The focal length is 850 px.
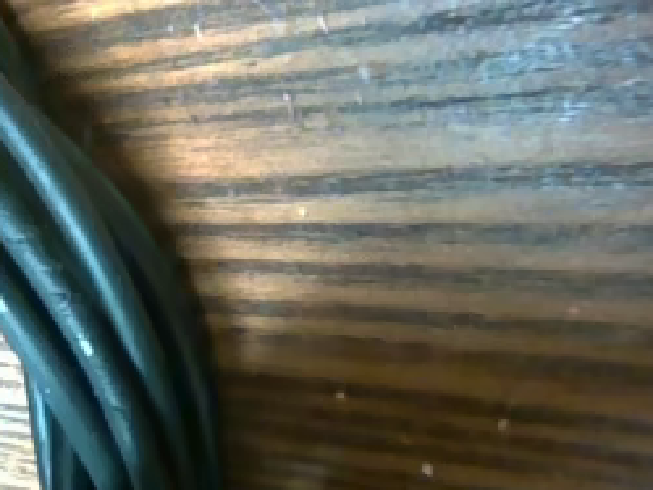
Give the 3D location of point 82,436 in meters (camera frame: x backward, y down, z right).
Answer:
(-0.080, 0.019, -0.024)

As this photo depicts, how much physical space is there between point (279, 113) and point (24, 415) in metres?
0.054

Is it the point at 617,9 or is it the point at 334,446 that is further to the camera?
the point at 334,446

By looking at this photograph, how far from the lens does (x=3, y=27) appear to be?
79 mm

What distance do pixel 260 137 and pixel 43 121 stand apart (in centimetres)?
2.1

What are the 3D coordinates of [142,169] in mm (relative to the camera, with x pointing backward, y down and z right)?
(-81, -7, -18)

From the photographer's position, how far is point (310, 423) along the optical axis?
8.4 cm

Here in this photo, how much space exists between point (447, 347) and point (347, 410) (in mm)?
12

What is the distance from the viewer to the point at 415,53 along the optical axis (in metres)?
0.068

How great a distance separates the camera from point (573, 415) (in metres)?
0.074

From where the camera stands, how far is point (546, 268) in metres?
0.070

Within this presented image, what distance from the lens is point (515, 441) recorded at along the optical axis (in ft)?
0.251

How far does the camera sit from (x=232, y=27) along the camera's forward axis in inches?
2.86

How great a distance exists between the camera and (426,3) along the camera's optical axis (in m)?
0.067

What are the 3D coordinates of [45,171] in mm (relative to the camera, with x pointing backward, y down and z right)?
(-74, -7, -25)

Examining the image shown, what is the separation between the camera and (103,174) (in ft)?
0.266

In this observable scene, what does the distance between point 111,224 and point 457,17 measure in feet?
0.115
